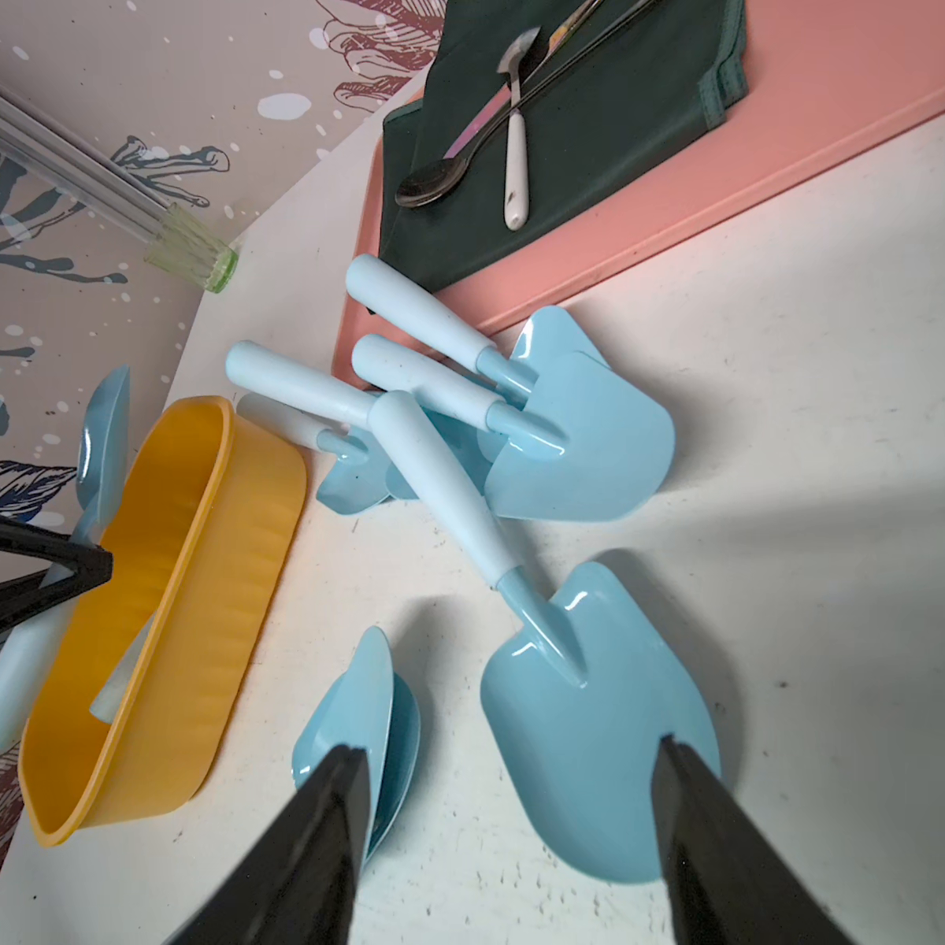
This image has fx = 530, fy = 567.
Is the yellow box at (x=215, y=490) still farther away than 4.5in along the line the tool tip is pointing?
Yes.
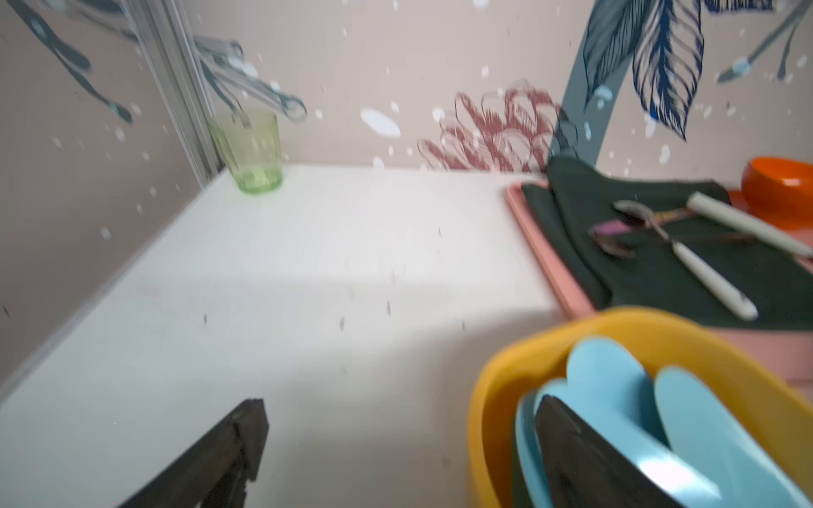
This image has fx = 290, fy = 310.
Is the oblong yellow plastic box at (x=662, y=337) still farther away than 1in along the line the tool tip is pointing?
Yes.
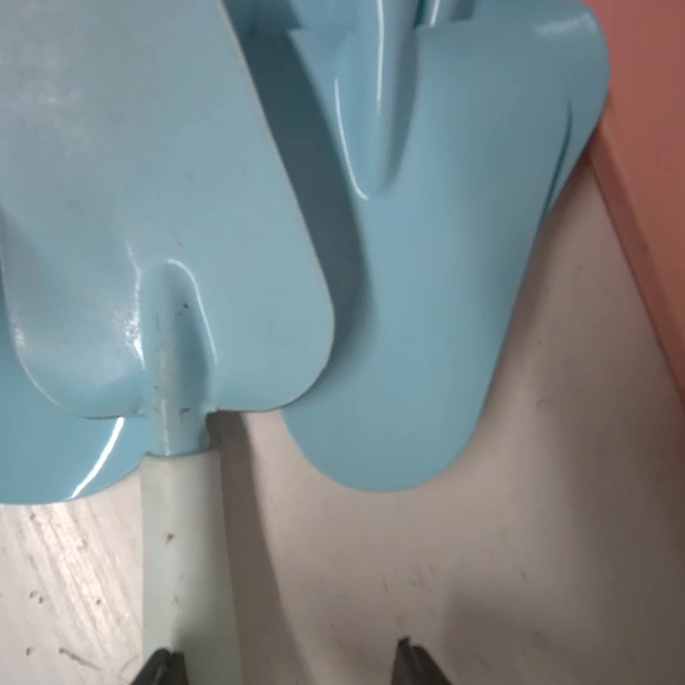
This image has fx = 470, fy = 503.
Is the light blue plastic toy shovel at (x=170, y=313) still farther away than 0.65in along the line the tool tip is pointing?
Yes.
